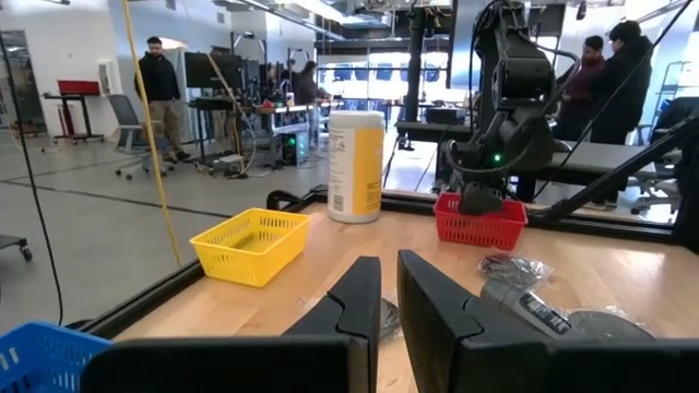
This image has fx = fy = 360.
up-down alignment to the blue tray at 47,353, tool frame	Down 17 centimeters.
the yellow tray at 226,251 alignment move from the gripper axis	Left 17 centimeters and down 16 centimeters.
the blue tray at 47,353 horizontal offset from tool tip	Left 27 centimeters.
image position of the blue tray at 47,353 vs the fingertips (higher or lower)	Lower.
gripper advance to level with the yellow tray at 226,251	31 centimeters.
